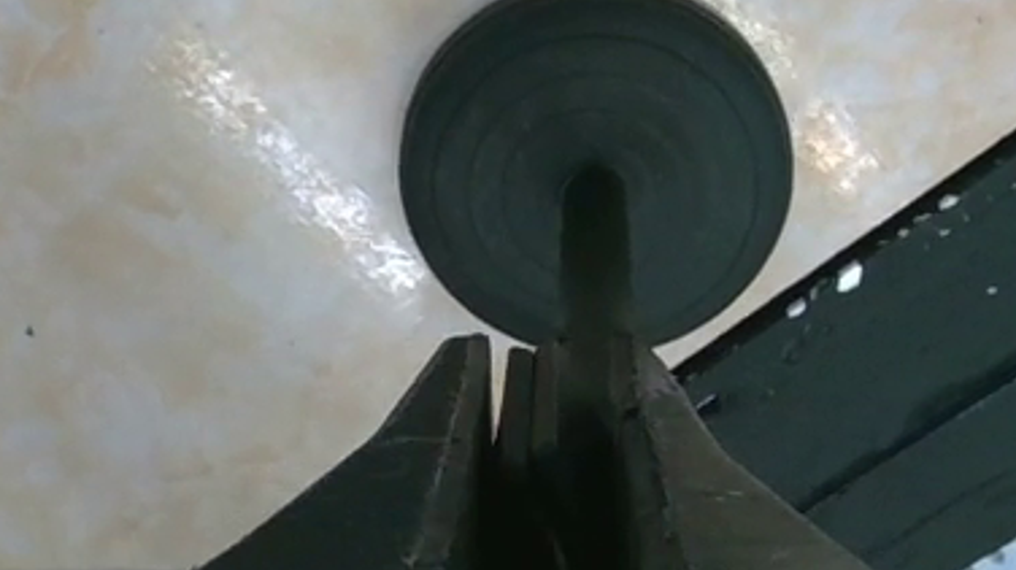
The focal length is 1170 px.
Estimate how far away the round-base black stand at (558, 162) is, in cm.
32.2
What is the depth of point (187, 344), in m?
0.362
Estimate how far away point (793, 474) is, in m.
0.373
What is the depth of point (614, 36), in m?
0.307
